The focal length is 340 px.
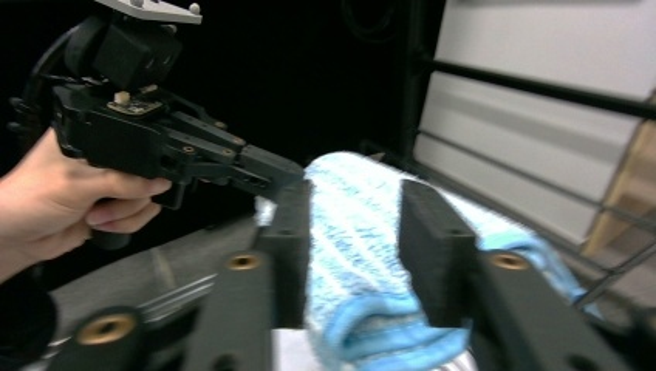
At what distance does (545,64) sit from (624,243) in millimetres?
827

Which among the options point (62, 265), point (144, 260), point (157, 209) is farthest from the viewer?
point (144, 260)

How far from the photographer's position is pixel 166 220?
1.432m

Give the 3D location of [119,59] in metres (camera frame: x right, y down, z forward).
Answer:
(-0.108, -0.066, 0.174)

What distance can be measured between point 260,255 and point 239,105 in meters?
1.263

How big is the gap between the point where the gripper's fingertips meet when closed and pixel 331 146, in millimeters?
1482

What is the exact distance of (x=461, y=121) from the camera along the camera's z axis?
159.3 centimetres

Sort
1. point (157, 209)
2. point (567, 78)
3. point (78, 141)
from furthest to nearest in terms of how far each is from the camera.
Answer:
point (567, 78) → point (157, 209) → point (78, 141)

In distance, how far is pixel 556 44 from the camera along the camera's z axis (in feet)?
3.689

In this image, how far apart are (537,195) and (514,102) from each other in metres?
0.393

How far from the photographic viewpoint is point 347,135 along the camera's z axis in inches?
62.95

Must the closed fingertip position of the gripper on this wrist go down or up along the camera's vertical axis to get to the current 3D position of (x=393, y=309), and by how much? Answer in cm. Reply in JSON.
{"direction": "down", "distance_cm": 4.6}

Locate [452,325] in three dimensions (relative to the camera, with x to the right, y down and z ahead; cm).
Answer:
(2.9, 3.3, 7.9)

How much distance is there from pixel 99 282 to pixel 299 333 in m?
1.273

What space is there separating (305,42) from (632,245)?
1542 millimetres

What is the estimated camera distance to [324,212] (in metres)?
0.198

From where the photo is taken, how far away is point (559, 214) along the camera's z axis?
4.348ft

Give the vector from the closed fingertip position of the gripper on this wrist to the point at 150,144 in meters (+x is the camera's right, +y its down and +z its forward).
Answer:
(-0.100, -0.028, 0.060)

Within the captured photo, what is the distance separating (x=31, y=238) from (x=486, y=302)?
0.848 feet

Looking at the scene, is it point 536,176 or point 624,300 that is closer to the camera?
point 624,300

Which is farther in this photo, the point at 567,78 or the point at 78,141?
the point at 567,78

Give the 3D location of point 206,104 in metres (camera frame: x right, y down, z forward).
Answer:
(-0.430, -0.288, 1.193)

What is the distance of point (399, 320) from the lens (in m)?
0.141

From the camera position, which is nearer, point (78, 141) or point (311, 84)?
point (78, 141)

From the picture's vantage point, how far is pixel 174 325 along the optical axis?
0.208 ft

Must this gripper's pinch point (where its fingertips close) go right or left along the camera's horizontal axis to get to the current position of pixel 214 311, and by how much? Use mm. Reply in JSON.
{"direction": "left", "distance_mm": 29}

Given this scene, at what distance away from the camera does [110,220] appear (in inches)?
8.27
